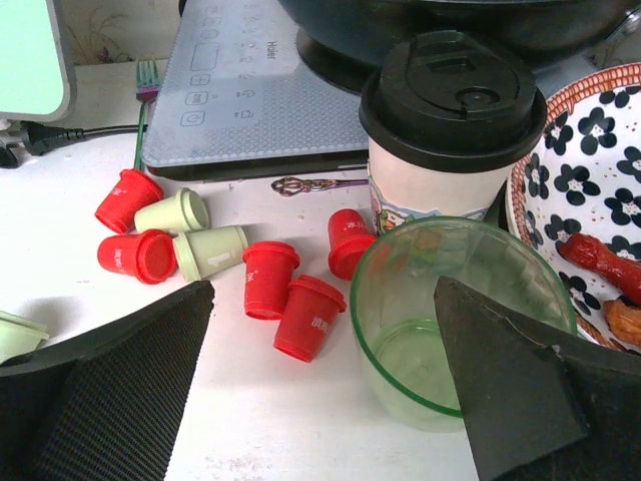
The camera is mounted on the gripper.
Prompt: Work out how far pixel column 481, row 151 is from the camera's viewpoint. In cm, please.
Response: 16.9 cm or so.

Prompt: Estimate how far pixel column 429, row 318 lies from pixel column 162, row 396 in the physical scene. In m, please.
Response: About 0.146 m.

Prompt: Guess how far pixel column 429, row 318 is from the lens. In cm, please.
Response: Roughly 21.2 cm.

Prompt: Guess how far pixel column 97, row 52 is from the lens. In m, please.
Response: Roughly 0.473 m from the viewpoint.

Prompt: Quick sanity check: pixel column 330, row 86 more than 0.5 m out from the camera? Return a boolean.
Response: False

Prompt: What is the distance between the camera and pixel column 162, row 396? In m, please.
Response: Somewhere near 0.108 m.

